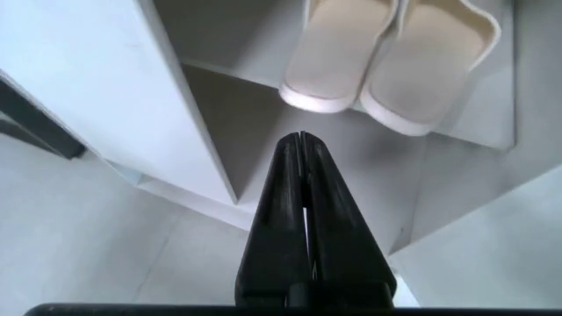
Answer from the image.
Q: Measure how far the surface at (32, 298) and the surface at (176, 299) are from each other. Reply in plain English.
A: The distance of the surface at (32, 298) from the surface at (176, 299) is about 8.0 inches.
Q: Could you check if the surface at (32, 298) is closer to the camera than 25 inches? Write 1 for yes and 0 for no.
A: 1
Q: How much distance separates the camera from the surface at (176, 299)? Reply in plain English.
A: From the lens, the surface at (176, 299) is about 16.1 inches away.
